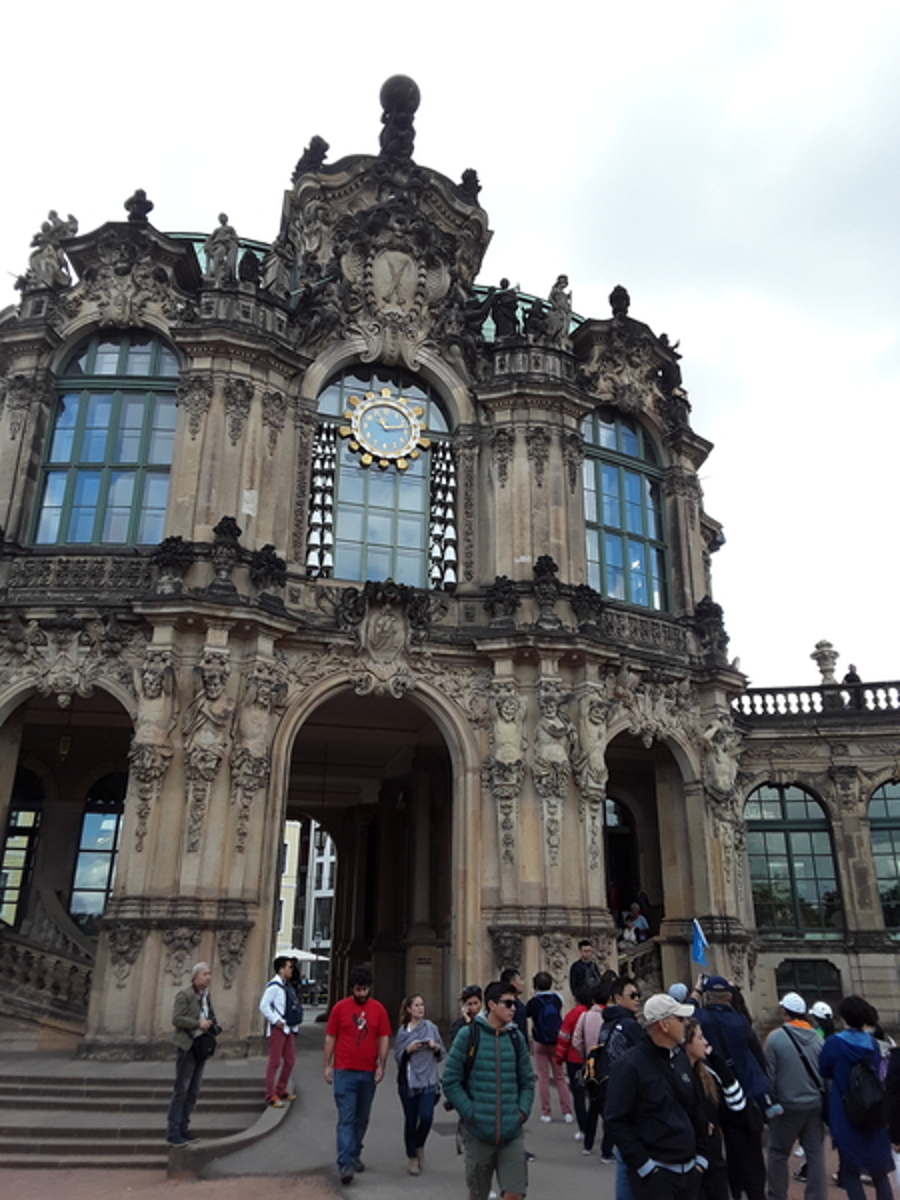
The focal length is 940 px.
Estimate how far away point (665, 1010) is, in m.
5.34
